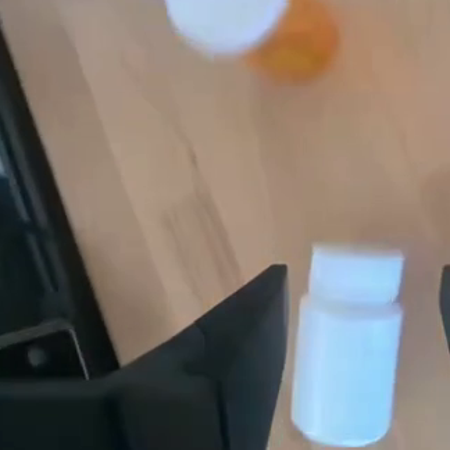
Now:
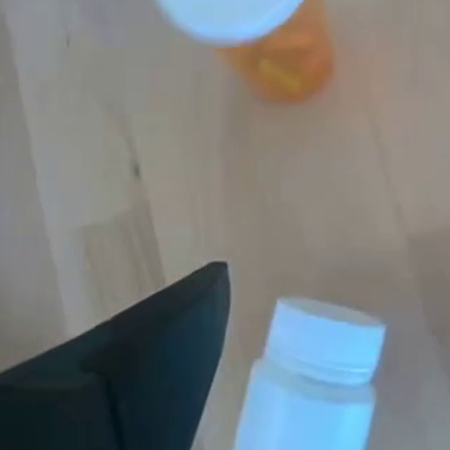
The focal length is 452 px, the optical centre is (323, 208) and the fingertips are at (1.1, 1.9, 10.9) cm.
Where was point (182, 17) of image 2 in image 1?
[198, 34]
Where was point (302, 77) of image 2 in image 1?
[310, 55]
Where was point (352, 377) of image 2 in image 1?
[379, 297]
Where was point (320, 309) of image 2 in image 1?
[350, 251]
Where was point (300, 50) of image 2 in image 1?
[305, 34]
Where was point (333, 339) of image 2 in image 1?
[361, 272]
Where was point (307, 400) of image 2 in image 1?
[347, 321]
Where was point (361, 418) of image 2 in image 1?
[391, 330]
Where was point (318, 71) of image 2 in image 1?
[323, 50]
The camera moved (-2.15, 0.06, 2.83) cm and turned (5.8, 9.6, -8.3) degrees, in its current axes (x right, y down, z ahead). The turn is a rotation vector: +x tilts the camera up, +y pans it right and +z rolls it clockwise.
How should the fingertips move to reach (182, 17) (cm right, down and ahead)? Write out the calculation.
In image 1: (198, 34)
Lens distortion: small
Corrected for the turn = (198, 34) rotated by (-5.8, -9.6, 8.3) degrees = (143, 55)
Shift in x = 143 - 182 = -39 px
Pixels from centre = 143 - 323 = -180 px
Depth = (focal length × move right - pixels from centre × move ahead) / shift = (452 × (-2.15) - (-180) × 2.83) / (-39) = (-971.8 - (-509.4)) / (-39) = -462.4 / (-39) = 11.9 cm
Right of the camera = (x - centre x) × depth / focal length = (182 - 323) × 11.9 / 452 = -3.7 cm
Down from the camera = (y - centre y) × depth / focal length = (17 - 208) × 11.9 / 452 = -5.0 cm
From the fingertips = (right, down, depth) - fingertips = (-3.7, -5.0, 11.9) - (1.1, 1.9, 10.9) = (-4.8, -6.9, 1.0) cm
Would closing now pinch that exact spot? no
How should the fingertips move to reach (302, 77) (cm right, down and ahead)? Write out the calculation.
In image 1: (310, 55)
Lens distortion: small
Corrected for the turn = (310, 55) rotated by (-5.8, -9.6, 8.3) degrees = (254, 97)
Shift in x = 254 - 302 = -48 px
Pixels from centre = 254 - 323 = -69 px
Depth = (focal length × move right - pixels from centre × move ahead) / shift = (452 × (-2.15) - (-69) × 2.83) / (-48) = (-971.8 - (-195.27)) / (-48) = -776.53 / (-48) = 16.2 cm
Right of the camera = (x - centre x) × depth / focal length = (302 - 323) × 16.2 / 452 = -0.8 cm
Down from the camera = (y - centre y) × depth / focal length = (77 - 208) × 16.2 / 452 = -4.7 cm
From the fingertips = (right, down, depth) - fingertips = (-0.8, -4.7, 16.2) - (1.1, 1.9, 10.9) = (-1.9, -6.6, 5.3) cm
Would closing now pinch that exact spot? no
